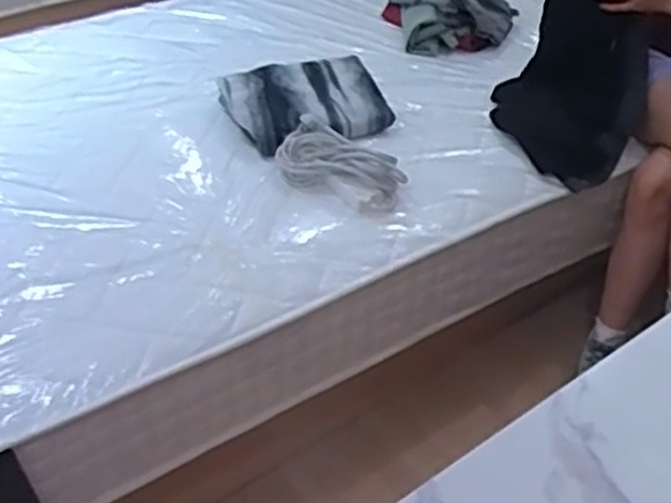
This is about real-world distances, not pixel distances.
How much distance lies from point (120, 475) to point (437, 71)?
3.772 feet

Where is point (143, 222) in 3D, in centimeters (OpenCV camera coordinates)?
(-34.2, -5.0, 137.3)

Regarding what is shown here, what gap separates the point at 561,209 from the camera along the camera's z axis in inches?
61.11

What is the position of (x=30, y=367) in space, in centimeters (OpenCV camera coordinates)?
(-44.7, 17.1, 110.7)

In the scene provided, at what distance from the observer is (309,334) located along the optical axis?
1.29 meters

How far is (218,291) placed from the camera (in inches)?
47.65

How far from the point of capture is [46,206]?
4.605 ft

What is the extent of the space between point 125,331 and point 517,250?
796mm

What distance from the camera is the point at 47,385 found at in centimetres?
107.8

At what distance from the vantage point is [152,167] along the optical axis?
4.891ft

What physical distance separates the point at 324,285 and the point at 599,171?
68.1cm

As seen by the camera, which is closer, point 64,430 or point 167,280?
point 64,430

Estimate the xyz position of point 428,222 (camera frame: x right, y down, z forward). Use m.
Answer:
(0.169, -0.051, 1.397)

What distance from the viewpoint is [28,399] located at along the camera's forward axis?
1059 millimetres

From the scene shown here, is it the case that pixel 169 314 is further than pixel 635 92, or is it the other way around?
pixel 635 92

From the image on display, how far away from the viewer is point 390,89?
171.1 cm

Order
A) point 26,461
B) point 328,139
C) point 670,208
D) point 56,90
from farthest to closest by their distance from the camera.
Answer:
point 56,90 → point 670,208 → point 328,139 → point 26,461

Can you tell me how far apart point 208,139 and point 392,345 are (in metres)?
0.55

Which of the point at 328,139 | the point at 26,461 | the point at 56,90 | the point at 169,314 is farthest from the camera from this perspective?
the point at 56,90

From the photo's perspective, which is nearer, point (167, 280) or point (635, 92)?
point (167, 280)

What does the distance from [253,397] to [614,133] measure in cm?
92.3

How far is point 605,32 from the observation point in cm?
156.7

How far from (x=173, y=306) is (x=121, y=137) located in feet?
1.69
